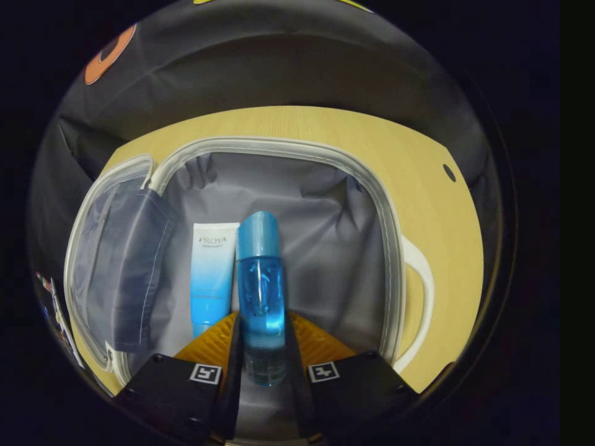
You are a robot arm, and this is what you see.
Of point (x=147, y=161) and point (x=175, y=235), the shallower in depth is point (x=175, y=235).
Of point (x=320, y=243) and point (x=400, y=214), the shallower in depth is point (x=320, y=243).
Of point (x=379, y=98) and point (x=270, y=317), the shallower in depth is point (x=270, y=317).
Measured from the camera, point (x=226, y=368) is 7.0 cm away.
